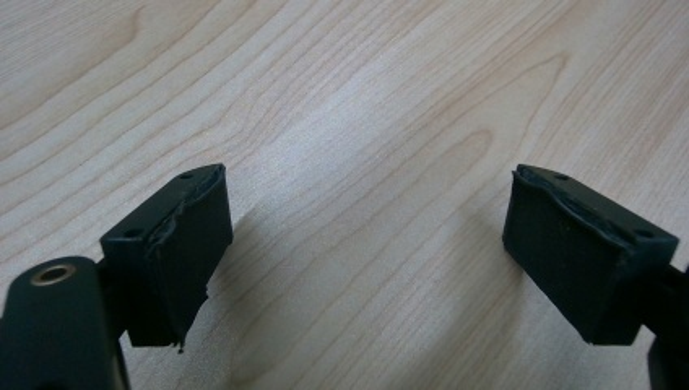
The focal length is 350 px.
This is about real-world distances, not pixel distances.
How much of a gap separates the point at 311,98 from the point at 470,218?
0.066 meters

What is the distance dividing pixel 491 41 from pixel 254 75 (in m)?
0.090

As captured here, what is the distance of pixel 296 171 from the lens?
0.363ft

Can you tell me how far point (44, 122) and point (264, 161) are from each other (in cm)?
7.6

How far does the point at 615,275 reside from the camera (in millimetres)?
57

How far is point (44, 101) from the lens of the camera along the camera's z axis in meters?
0.120

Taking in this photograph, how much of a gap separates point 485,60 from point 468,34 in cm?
1.4

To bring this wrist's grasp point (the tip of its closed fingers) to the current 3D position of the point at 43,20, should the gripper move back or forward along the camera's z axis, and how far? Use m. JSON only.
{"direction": "forward", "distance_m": 0.025}

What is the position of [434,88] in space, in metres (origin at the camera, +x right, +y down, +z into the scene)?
(0.032, -0.038, 0.124)

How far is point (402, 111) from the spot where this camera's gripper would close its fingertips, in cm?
3.3

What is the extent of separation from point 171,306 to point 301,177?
0.182 feet

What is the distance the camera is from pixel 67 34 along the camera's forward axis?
0.133 m

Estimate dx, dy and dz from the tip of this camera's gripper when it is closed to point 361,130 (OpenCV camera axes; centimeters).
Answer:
(-0.4, -2.3, 0.5)

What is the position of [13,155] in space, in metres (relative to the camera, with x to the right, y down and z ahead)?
(-0.106, -0.013, 0.112)

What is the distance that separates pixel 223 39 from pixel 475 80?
9.5cm

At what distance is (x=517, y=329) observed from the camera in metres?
0.092

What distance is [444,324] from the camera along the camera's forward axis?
9.3cm

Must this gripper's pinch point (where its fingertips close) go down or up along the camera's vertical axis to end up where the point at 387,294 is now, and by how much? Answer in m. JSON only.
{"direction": "down", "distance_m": 0.025}

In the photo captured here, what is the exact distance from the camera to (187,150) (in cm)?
11.3

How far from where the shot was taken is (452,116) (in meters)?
0.120

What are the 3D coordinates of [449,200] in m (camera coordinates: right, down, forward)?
(0.032, 0.002, 0.107)

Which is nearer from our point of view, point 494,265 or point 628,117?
point 494,265

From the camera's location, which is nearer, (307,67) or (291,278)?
(291,278)

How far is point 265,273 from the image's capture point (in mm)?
98
